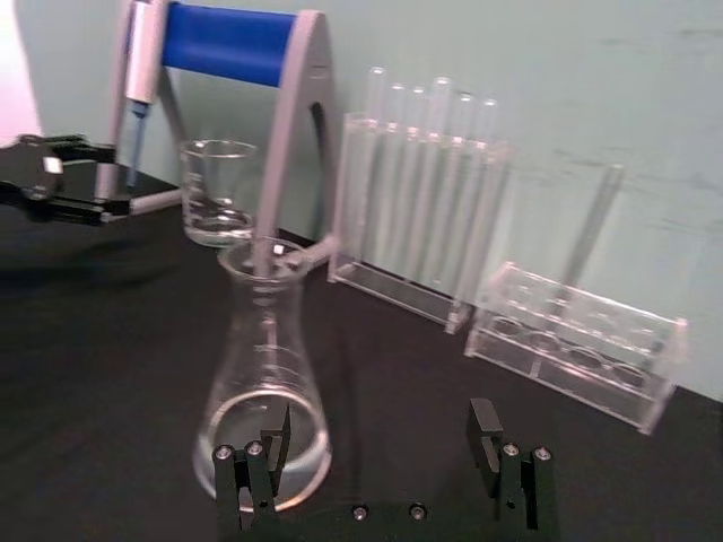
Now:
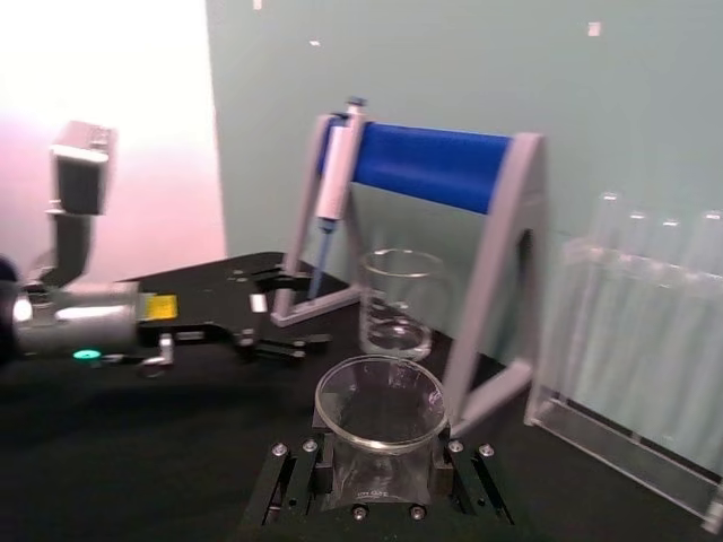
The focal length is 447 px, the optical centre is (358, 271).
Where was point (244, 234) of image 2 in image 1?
hidden
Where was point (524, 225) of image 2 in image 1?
[313, 98]
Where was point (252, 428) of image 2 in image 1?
[64, 297]
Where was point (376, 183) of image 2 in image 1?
[186, 65]
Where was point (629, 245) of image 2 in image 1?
[392, 113]
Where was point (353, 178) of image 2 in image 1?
[162, 61]
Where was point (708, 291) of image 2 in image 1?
[442, 145]
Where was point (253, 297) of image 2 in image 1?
[47, 160]
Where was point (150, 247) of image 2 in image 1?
out of view
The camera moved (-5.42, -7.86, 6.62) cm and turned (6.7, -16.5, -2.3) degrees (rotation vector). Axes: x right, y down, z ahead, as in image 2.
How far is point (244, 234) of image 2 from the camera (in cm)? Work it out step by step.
Same point in image 1: hidden, so can't triangulate
Estimated depth ~ 103.4 cm
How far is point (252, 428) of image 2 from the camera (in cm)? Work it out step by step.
Same point in image 1: (64, 297)
Lens distortion: small
Corrected for the turn = (64, 297) rotated by (-6.7, 16.5, 2.3) degrees = (219, 335)
Parallax in y = 335 - 428 = -93 px
Pixels from centre = 335 - 271 = 64 px
Depth = (focal length * move down - pixels from centre * move ahead) / parallax = (447 * (-7.86) - 64 * 6.62) / (-93) = (-3513.42 - 423.68) / (-93) = -3937.1 / (-93) = 42.3 cm
